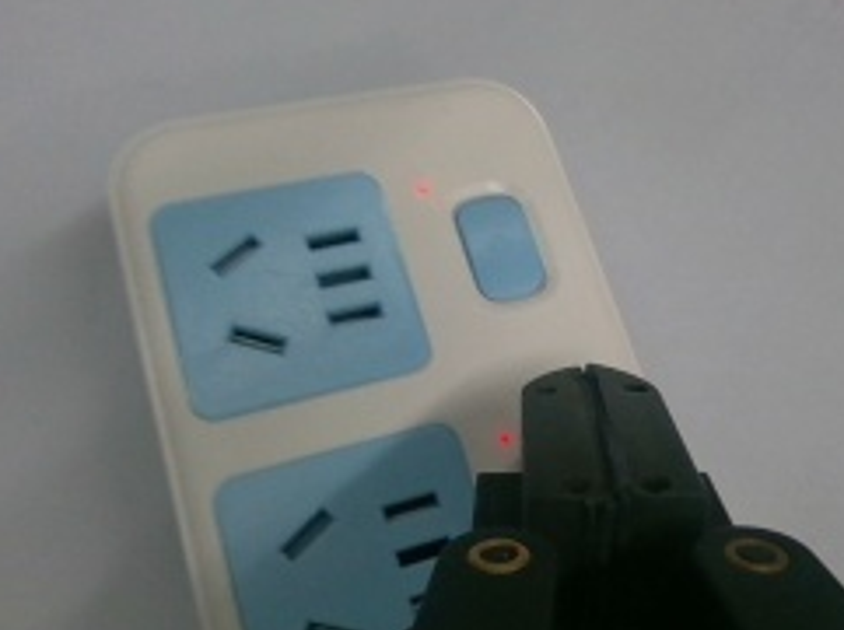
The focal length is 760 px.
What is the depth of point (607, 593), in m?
0.079
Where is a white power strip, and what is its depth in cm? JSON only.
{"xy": [369, 285], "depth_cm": 11.4}
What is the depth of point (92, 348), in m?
0.132
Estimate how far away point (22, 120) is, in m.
0.141
